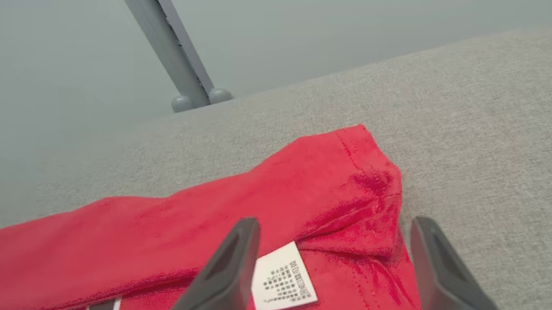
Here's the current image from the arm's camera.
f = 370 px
The spot at pixel (218, 221) is at a depth of 20.0 centimeters.
The camera's distance to the spot at pixel (0, 276) comes out to 21.8 centimeters.
In camera coordinates, the spot at pixel (526, 108) has a depth of 22.1 centimeters.
Looking through the camera, the spot at pixel (42, 83) is about 70.8 centimeters away.
